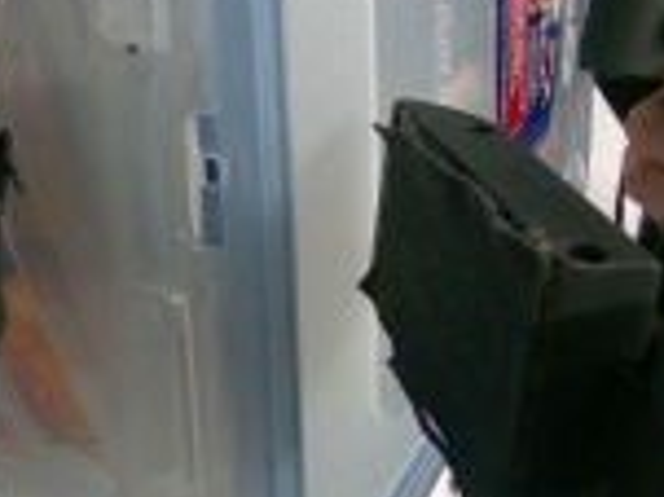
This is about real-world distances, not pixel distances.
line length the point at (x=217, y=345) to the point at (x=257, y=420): 0.01 m.
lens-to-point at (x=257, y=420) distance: 0.10 m.
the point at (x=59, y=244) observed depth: 0.10 m.
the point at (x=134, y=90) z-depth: 0.09 m.
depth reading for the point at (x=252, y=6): 0.09 m.
